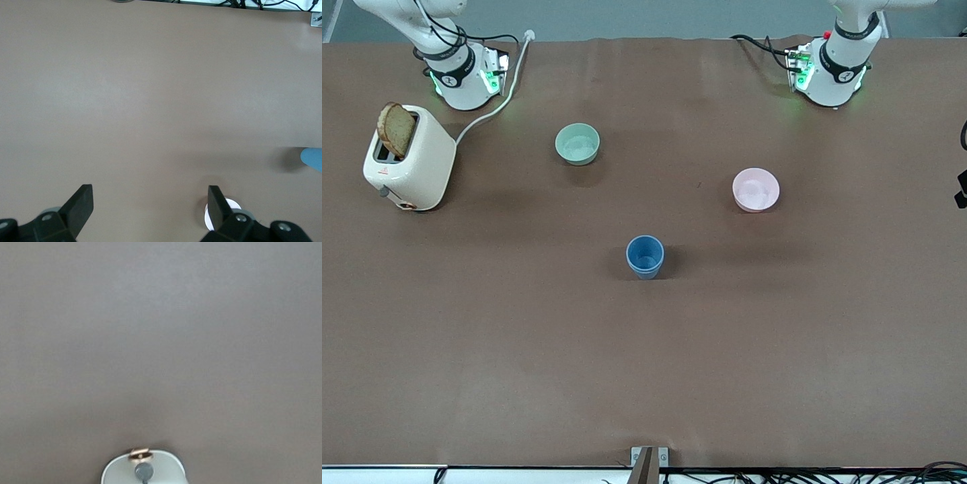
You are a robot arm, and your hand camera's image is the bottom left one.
What is the distance between the camera and the spot at (53,294), in inches? roughly 25.0 inches
How long would a straight line from the spot at (257,417) to the spot at (28,458) be, in inches? roughly 15.1 inches
Can you tell how far the spot at (206,331) is from the camera, in inches? roughly 26.1 inches
Judge whether the spot at (257,417) lies more than 10 inches away from the camera. Reply YES or NO. YES
What's the distance from my viewpoint to the spot at (207,394), in inches? roughly 26.5 inches
Let me check the distance from the spot at (207,394) to the spot at (206,331). I need it in inches. roughly 4.1 inches
The spot at (28,458) is how far from the camera, in inches? roughly 25.8 inches
